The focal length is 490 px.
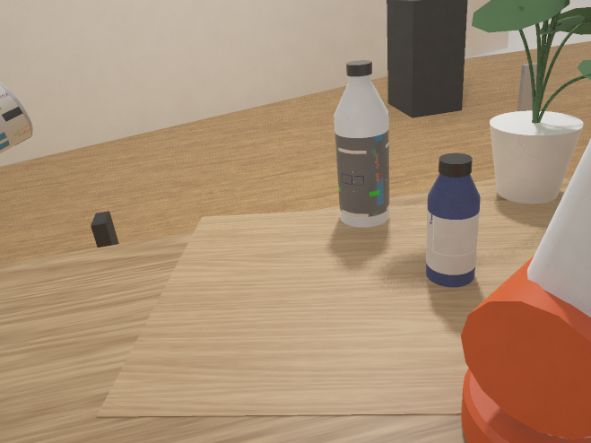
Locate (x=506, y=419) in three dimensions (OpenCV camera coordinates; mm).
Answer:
(133, 125, 315)

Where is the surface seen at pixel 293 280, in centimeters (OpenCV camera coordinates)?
(-0.2, 6.4, 53.9)

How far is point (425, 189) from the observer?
2313 mm

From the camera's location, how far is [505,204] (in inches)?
25.52

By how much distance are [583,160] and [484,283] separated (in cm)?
27.7

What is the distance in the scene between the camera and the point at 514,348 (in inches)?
10.92

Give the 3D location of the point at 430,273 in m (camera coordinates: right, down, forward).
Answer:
(0.140, 0.054, 0.512)

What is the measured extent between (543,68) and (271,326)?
0.443 m

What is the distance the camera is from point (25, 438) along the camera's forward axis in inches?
15.05

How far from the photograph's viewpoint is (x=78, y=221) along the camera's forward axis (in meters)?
2.372

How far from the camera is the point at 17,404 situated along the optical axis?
1.360ft

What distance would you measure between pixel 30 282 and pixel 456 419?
0.496 metres

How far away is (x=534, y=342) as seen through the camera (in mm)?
266

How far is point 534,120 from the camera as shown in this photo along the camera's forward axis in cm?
62.7

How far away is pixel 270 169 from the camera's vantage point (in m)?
2.752
